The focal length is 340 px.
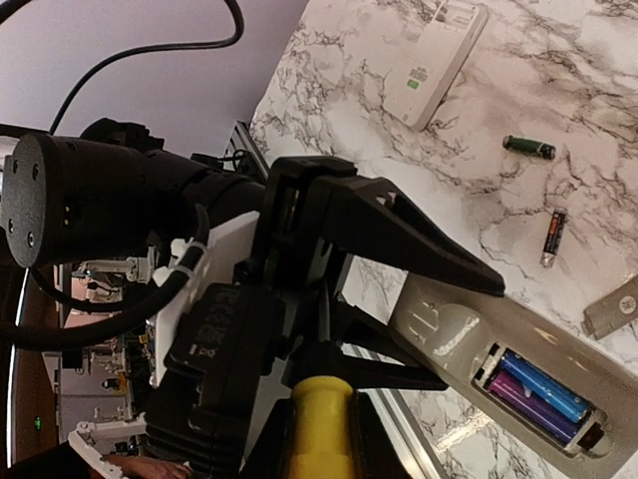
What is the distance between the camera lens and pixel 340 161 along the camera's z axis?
164 millimetres

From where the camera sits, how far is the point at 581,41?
0.570 feet

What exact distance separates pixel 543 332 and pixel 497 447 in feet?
0.568

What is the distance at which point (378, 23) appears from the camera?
1.201 ft

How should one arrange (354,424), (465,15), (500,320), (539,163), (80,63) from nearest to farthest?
(354,424) < (500,320) < (539,163) < (465,15) < (80,63)

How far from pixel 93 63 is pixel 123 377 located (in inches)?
126.33

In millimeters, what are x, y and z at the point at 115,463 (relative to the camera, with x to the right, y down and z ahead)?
(-505, 581, 652)

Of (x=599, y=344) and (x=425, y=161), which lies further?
(x=425, y=161)

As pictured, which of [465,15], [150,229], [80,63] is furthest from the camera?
[80,63]

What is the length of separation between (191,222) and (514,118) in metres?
0.244

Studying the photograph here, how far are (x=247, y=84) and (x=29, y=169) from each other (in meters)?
0.614

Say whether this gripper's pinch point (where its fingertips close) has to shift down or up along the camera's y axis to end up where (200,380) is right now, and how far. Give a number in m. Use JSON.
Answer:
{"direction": "up", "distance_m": 0.020}

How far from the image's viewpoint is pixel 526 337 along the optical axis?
109 millimetres

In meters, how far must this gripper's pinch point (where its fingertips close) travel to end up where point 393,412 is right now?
0.251

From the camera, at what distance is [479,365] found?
0.121m

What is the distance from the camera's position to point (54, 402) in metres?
2.455

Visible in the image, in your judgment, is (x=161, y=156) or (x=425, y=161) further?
(x=425, y=161)

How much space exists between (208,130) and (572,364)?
2.396ft

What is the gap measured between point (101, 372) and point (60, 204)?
3.640 meters

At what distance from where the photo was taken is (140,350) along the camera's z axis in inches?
112.08

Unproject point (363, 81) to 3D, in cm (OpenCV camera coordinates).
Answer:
(6.3, -18.7, 38.3)

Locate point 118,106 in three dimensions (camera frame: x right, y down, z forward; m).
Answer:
(-0.387, -0.262, 0.582)

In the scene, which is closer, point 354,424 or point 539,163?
point 354,424

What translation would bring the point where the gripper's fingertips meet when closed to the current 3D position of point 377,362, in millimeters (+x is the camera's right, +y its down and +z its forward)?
(28, 7, 56)

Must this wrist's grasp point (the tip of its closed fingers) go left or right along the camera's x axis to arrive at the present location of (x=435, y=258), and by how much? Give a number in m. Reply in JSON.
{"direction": "right", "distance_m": 0.045}

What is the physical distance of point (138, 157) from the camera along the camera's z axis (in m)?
0.145

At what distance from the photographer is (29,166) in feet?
0.337
